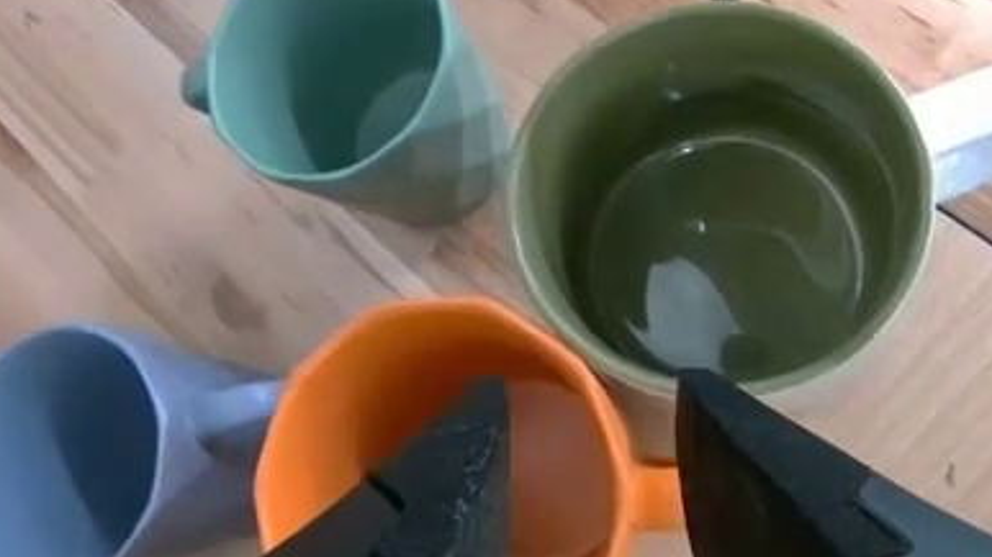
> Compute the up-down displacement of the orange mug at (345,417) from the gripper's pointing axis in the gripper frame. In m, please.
0.060 down
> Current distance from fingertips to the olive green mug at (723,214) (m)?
0.184
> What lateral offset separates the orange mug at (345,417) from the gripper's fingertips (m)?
0.057 left
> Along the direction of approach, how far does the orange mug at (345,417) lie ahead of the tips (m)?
0.096
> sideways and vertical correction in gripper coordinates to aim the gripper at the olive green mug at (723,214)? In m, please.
0.057 right, 0.028 down
